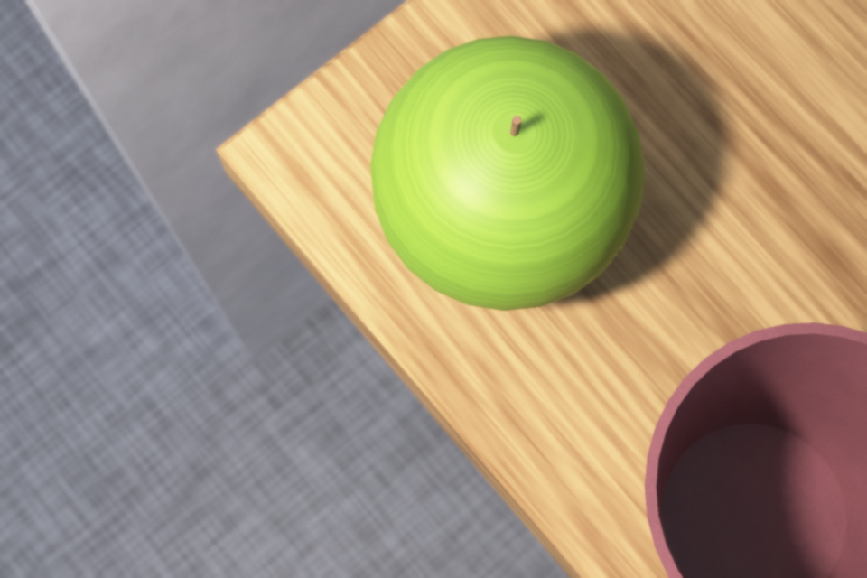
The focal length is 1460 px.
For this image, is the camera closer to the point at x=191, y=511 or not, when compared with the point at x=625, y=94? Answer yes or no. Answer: no
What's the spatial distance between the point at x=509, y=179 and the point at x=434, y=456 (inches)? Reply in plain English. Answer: The distance is about 35.1 inches.
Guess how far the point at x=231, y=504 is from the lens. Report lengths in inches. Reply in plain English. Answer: I'd estimate 49.7 inches.
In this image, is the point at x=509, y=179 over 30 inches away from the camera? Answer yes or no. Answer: no
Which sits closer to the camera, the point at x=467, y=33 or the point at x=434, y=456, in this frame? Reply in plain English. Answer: The closer one is the point at x=467, y=33.
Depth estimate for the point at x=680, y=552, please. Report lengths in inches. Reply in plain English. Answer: Close to 17.5 inches.
